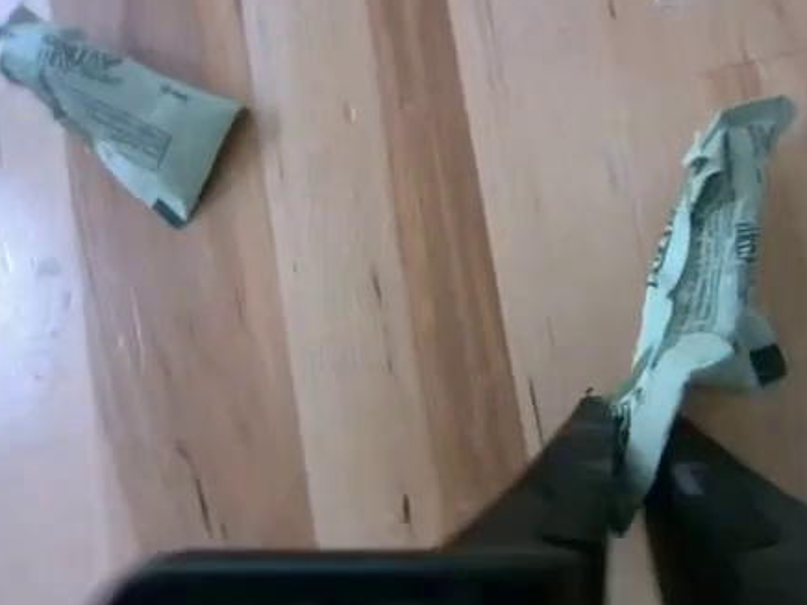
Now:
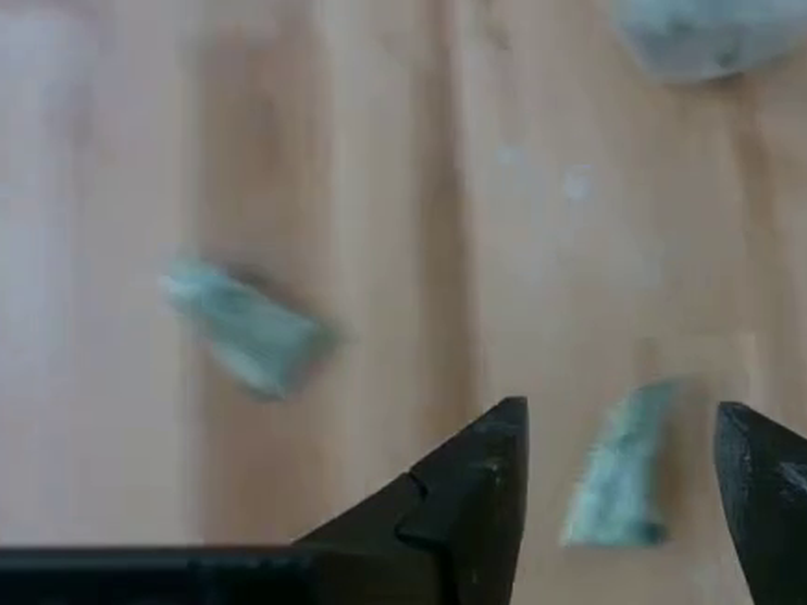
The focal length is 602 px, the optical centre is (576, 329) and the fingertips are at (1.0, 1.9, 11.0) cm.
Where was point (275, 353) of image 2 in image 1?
[173, 147]
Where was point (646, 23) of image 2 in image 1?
out of view
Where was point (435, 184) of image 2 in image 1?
out of view
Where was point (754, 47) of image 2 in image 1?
out of view
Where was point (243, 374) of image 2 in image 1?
[130, 184]
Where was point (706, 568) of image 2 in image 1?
out of view
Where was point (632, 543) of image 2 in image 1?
[738, 377]
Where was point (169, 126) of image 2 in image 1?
out of view
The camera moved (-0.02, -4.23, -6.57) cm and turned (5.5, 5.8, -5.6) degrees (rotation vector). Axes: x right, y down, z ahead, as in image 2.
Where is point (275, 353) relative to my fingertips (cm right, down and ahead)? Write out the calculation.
Match in image 1: (173, 147)
Lens distortion: small
With the camera's turn undone = (173, 147) rotated by (-5.5, -5.8, 5.6) degrees = (110, 154)
Disparity in y = 154 - 353 = -199 px
Pixels from centre = 154 - 329 = -175 px
Depth = (focal length * move down - pixels from centre * move ahead) / disparity = (602 * (-4.23) - (-175) * (-6.57)) / (-199) = (-2546.46 - 1149.75) / (-199) = -3696.21 / (-199) = 18.6 cm
Right of the camera = (x - centre x) * depth / focal length = (275 - 576) * 18.6 / 602 = -9.3 cm
Down from the camera = (y - centre y) * depth / focal length = (353 - 329) * 18.6 / 602 = 0.7 cm
Offset = (right, down, depth) - fingertips = (-9.3, 0.7, 18.6) - (1.0, 1.9, 11.0) = (-10.3, -1.2, 7.6) cm
If I closed now, would that point be between the fingertips? no
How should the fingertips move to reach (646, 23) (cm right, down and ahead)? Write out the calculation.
Match in image 1: out of view, so can't triangulate
Depth by eye ≈ 19.5 cm
Right of the camera = (x - centre x) * depth / focal length = (646 - 576) * 19.5 / 602 = 2.3 cm
Down from the camera = (y - centre y) * depth / focal length = (23 - 329) * 19.5 / 602 = -9.9 cm
Offset = (right, down, depth) - fingertips = (2.3, -9.9, 19.5) - (1.0, 1.9, 11.0) = (1.3, -11.8, 8.5) cm
If I closed now, would that point be between the fingertips? no
